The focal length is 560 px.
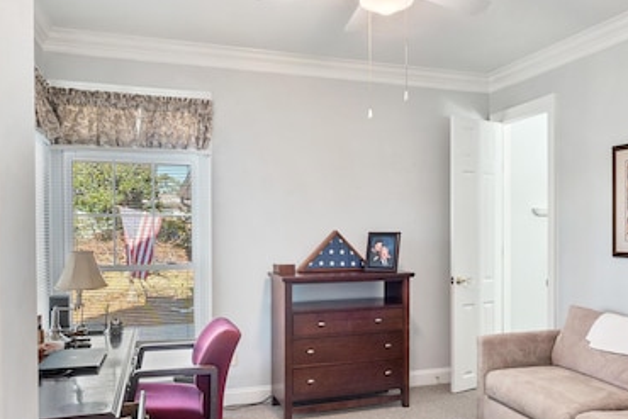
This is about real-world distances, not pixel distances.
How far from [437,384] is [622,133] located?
2.51 m

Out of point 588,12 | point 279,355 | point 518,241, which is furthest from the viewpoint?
point 518,241

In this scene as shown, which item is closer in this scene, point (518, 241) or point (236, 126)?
point (236, 126)

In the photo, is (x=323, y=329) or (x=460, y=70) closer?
(x=323, y=329)

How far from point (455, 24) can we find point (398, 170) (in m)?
1.38

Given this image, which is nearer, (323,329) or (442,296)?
(323,329)

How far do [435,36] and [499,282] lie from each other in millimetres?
2184

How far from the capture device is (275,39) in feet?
13.2

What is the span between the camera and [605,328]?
3.26 m

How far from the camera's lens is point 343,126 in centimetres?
455

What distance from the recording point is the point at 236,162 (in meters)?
4.28

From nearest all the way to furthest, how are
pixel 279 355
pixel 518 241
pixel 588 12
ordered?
pixel 588 12 < pixel 279 355 < pixel 518 241

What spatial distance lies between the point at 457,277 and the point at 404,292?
1.76ft

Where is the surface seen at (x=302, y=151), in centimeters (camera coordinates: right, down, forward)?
(-8, -45, 444)

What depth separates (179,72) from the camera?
165 inches

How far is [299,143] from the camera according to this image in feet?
14.5

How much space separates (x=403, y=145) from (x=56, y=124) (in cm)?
260

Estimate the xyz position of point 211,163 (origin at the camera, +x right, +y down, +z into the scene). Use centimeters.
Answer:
(-75, -33, 421)

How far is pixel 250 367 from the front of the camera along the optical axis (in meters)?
4.31

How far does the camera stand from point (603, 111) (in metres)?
3.68

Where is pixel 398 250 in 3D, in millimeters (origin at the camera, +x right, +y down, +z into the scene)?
(672, 327, 4358)

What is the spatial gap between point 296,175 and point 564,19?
2.17 m

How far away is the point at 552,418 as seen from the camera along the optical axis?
9.13 feet
